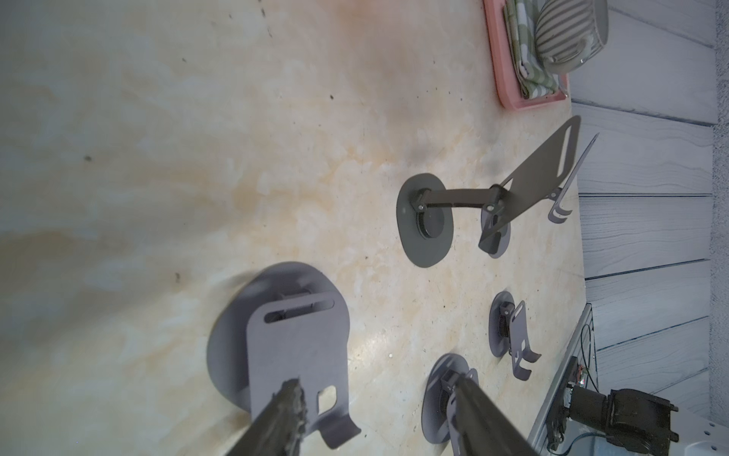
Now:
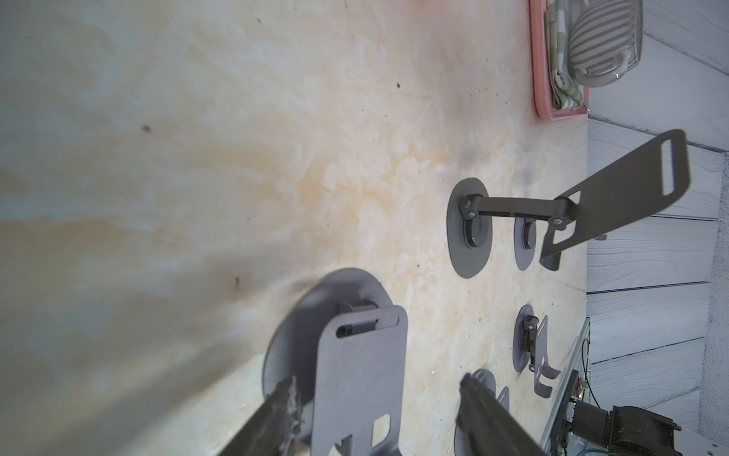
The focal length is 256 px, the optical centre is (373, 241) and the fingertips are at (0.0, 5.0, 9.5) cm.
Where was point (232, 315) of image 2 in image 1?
[175, 303]
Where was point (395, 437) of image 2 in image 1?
[344, 405]
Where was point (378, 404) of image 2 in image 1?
[320, 377]
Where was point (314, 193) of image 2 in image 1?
[248, 199]
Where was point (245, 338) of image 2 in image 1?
[188, 323]
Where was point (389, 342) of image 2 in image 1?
[324, 324]
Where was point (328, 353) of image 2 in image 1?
[258, 336]
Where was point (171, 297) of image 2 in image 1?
[118, 290]
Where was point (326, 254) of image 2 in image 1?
[264, 251]
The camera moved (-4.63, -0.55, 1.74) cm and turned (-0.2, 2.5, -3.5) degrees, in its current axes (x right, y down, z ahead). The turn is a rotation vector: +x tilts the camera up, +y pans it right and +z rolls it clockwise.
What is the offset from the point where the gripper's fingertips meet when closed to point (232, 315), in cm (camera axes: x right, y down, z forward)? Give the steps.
Match in image 1: (175, 303)
Lens distortion: small
With the camera's turn undone = (175, 303) rotated by (0.2, -2.5, 3.5) degrees = (153, 291)
Parallax in x = 153 - 232 = -79 px
Pixels from centre = 153 - 373 = -220 px
Depth = (focal length * move right - pixels from centre * move ahead) / parallax = (256 * (-4.63) - (-220) * 1.74) / (-79) = (-1185.28 - (-382.8)) / (-79) = -802.48 / (-79) = 10.2 cm
Right of the camera ≈ -5.6 cm
Down from the camera ≈ 2.7 cm
From the fingertips = (right, down, depth) - fingertips = (-5.6, 2.7, 10.2) - (0.0, 5.0, 9.5) = (-5.6, -2.3, 0.7) cm
Between the fingers? no
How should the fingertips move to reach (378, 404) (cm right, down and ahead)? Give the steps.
Match in image 1: (320, 377)
Lens distortion: small
With the camera's turn undone = (320, 377) rotated by (0.2, -2.5, 3.5) degrees = (300, 373)
Parallax in x = 300 - 378 = -78 px
Pixels from centre = 300 - 373 = -73 px
Depth = (focal length * move right - pixels from centre * move ahead) / parallax = (256 * (-4.63) - (-73) * 1.74) / (-78) = (-1185.28 - (-127.02)) / (-78) = -1058.26 / (-78) = 13.6 cm
Right of the camera ≈ 0.3 cm
Down from the camera ≈ 8.1 cm
From the fingertips = (right, down, depth) - fingertips = (0.3, 8.1, 13.6) - (0.0, 5.0, 9.5) = (0.3, 3.1, 4.1) cm
Between the fingers? no
